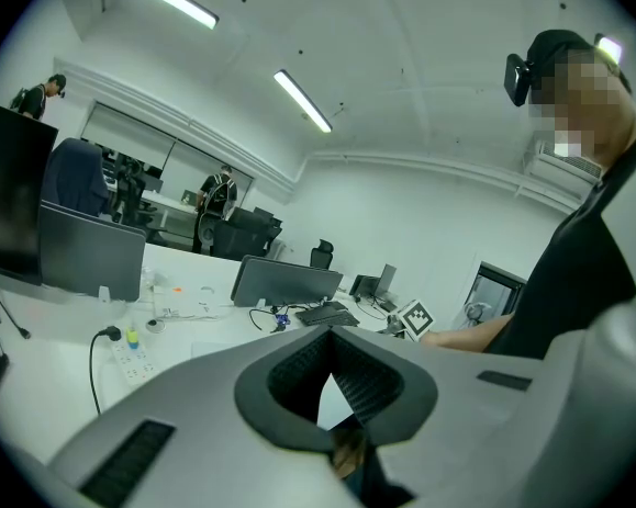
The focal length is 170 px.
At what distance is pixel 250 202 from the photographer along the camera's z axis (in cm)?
364.4

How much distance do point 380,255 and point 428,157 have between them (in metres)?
1.736

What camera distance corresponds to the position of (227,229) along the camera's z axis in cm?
133.3

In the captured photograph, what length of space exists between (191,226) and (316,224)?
8.655ft

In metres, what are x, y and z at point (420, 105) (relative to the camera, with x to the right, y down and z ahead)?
(1.378, -2.051, 1.554)

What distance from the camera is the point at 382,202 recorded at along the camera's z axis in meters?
2.664

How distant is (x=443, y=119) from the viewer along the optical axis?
1.579m

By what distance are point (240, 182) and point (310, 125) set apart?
6.615ft

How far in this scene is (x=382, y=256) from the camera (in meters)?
2.530

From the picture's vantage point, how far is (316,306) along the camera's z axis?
113.4 cm

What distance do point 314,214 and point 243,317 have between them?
3060mm

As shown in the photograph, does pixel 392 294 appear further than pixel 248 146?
No

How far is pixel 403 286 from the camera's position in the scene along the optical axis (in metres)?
2.253

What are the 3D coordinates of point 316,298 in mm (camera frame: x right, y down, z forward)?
(-10, 325, 1178)

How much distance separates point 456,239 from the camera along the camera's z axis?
6.260 ft

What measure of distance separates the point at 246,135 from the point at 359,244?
10.121 ft

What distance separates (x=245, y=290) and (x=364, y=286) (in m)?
1.308

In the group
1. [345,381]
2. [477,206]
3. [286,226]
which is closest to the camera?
[345,381]

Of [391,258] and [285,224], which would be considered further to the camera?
[285,224]

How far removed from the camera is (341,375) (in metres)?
0.094

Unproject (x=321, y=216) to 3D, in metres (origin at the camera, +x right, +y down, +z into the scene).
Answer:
(0.064, -0.781, 3.409)

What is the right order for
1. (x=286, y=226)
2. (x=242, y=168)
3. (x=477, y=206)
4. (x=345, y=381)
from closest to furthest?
1. (x=345, y=381)
2. (x=477, y=206)
3. (x=242, y=168)
4. (x=286, y=226)

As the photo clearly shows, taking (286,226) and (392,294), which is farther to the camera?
(286,226)
